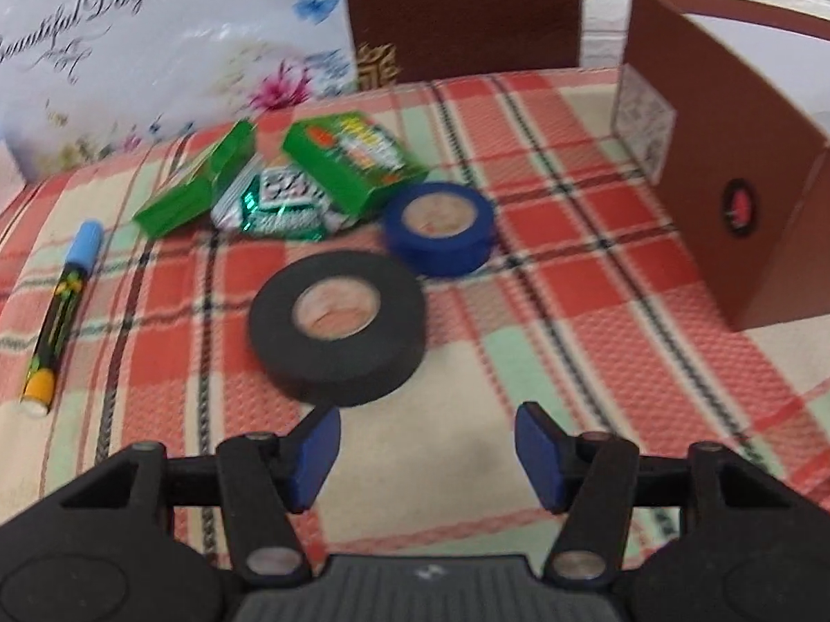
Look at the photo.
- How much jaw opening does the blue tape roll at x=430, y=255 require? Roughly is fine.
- I'd say 55 mm.
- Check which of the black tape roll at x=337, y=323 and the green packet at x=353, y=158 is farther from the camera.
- The green packet is further.
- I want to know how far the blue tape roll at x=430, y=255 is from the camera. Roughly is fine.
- The camera is 243 mm from the blue tape roll at x=430, y=255.
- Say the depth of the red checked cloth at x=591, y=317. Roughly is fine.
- Close to 225 mm.
